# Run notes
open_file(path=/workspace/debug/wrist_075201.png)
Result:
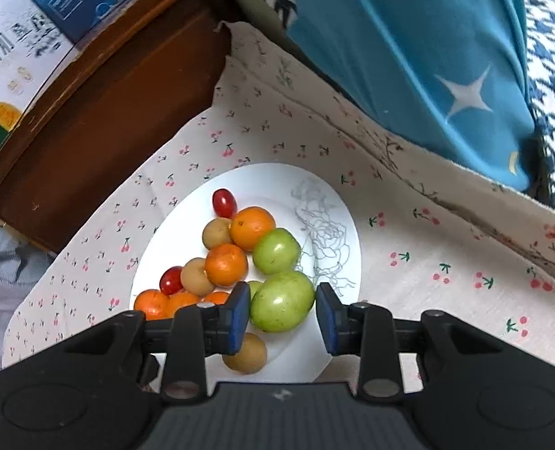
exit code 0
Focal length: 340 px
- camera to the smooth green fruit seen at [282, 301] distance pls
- 0.141 m
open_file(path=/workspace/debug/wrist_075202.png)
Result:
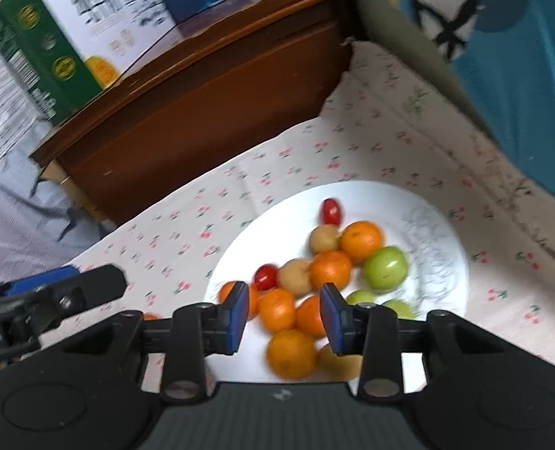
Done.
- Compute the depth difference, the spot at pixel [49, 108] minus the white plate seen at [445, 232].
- 0.133 m
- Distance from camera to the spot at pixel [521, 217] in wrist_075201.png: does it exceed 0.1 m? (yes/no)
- yes
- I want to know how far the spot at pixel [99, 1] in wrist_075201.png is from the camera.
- 0.425 m
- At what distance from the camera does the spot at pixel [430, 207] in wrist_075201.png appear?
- 0.180 m
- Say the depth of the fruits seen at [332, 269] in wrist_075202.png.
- 0.232 m
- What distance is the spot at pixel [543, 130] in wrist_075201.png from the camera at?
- 0.142 m
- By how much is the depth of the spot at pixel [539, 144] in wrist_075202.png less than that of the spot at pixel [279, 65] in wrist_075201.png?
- 0.121 m
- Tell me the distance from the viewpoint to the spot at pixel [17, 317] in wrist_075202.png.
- 0.097 m
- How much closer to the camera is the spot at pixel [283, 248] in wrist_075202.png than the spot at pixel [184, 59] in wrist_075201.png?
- 0.058 m
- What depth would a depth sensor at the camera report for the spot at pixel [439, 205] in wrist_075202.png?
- 0.251 m
